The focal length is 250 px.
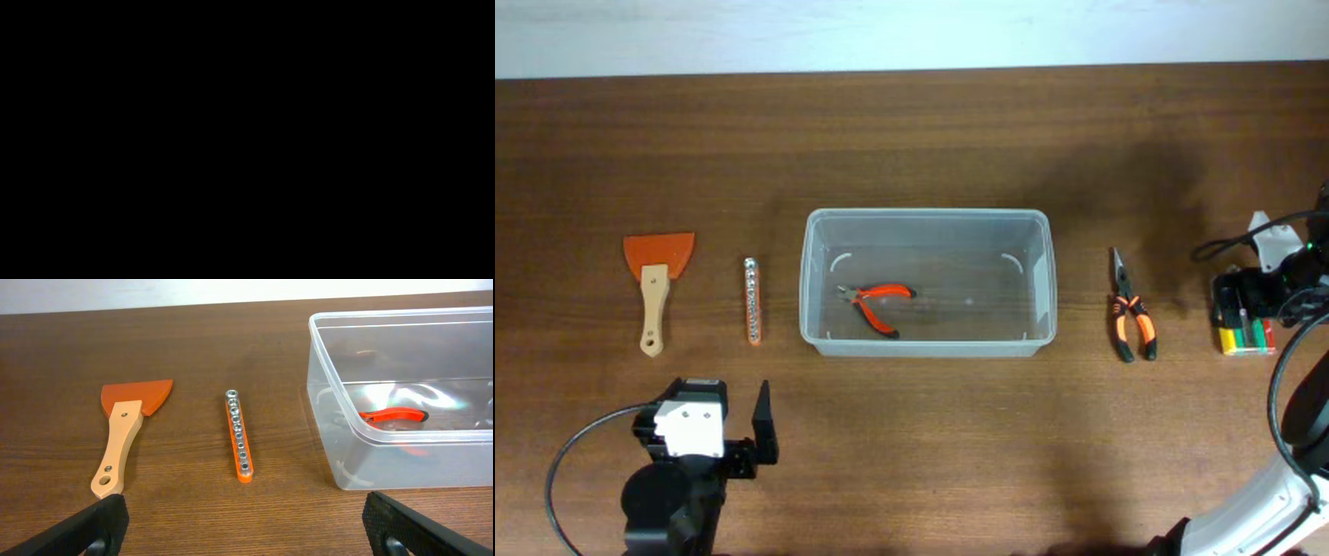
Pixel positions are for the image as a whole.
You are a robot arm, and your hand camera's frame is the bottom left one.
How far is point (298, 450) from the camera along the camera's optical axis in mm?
278

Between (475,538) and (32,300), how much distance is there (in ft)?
2.677

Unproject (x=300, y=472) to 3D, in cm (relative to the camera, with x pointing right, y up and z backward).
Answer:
(5.4, -5.6, -25.8)

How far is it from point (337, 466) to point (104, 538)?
20.7cm

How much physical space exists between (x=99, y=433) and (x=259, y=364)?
0.243m

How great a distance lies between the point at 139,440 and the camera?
0.954 feet

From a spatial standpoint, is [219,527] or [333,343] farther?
[333,343]

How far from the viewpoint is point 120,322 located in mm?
507

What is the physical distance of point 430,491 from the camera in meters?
0.239

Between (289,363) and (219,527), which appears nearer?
(219,527)

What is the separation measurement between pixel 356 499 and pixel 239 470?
11.6 cm

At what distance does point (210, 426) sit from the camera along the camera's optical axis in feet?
1.000

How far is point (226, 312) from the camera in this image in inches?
20.90

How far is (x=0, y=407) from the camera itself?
13.12 inches

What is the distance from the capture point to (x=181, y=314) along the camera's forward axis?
52.5cm

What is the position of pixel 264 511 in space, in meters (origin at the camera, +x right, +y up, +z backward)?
(0.016, -0.086, -0.230)

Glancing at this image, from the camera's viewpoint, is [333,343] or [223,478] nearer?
[223,478]
